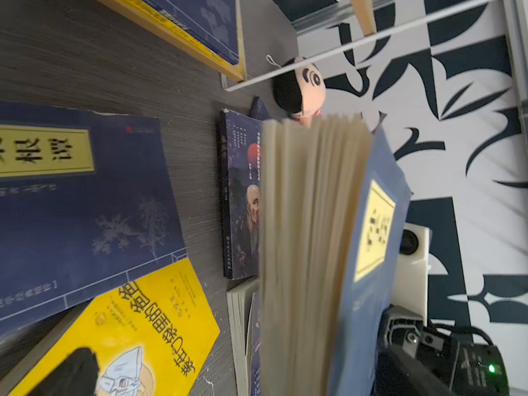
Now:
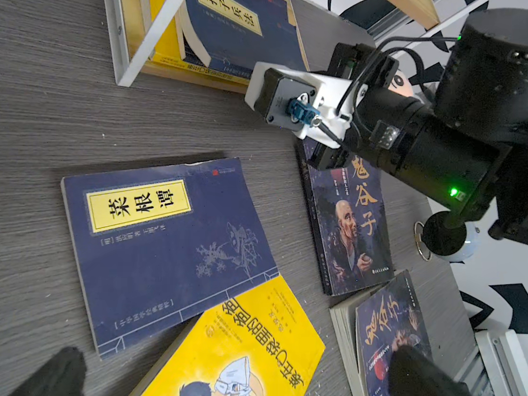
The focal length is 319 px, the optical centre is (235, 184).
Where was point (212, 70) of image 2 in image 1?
[144, 4]
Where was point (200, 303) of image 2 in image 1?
[92, 286]
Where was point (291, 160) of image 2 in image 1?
[211, 133]
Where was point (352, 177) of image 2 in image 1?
[265, 163]
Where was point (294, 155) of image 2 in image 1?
[214, 129]
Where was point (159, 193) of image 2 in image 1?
[53, 141]
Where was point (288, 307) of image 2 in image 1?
[190, 291]
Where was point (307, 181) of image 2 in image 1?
[224, 159]
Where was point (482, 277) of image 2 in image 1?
hidden
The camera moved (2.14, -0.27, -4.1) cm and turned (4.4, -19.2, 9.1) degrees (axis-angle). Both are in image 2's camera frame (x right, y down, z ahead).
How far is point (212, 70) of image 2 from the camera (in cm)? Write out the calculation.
Same point in image 1: (144, 4)
Lens distortion: small, but non-square pixels can throw off triangulation
Estimated depth ≈ 33.3 cm
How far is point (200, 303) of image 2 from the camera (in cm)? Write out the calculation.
Same point in image 1: (92, 286)
Lens distortion: small, but non-square pixels can throw off triangulation
Estimated depth ≈ 28.2 cm
